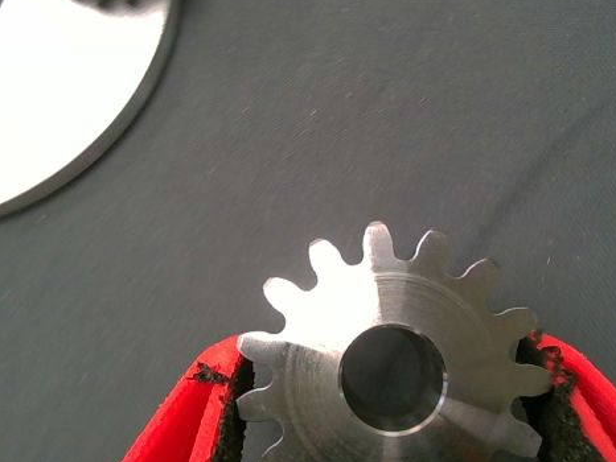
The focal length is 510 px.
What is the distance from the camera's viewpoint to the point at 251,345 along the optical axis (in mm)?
78

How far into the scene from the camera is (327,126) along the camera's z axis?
14.8cm

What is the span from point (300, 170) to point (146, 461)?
3.70 inches

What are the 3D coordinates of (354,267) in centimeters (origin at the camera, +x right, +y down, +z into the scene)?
(0.7, 0.6, 7.9)

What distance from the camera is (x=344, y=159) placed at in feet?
0.478

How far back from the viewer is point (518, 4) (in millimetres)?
149

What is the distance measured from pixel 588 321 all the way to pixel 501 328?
7.4 centimetres

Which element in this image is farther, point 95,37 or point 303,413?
point 95,37

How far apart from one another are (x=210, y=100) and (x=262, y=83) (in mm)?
16

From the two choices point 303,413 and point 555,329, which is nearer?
point 303,413

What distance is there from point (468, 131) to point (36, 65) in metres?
0.124

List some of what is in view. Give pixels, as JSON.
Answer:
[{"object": "larger gear", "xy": [394, 378]}]

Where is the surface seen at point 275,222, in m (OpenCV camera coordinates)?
(-0.009, -0.002, 0.144)

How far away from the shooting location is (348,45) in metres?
0.152

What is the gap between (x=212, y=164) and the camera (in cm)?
14.8

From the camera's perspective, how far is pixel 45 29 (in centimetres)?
14.6

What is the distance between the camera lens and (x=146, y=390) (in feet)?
0.471

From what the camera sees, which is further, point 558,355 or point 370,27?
point 370,27
